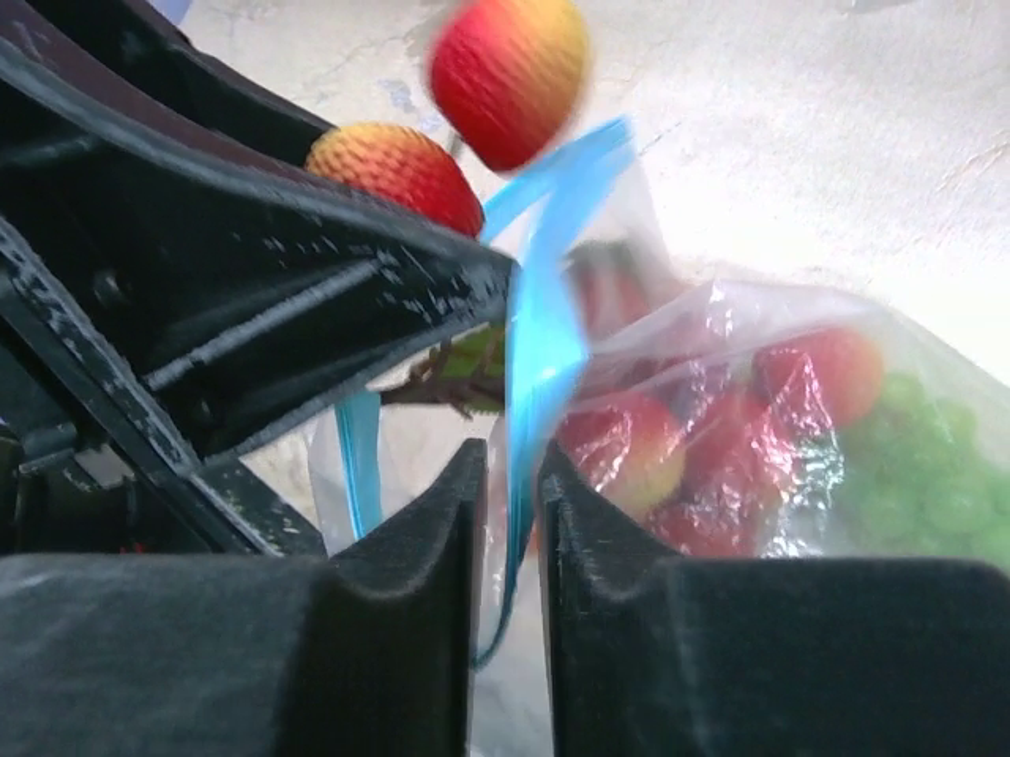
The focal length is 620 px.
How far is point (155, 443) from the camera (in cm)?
11.9
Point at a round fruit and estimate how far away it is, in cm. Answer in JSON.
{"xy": [822, 377], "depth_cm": 25.1}
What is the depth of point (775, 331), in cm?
26.5
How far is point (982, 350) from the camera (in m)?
0.24
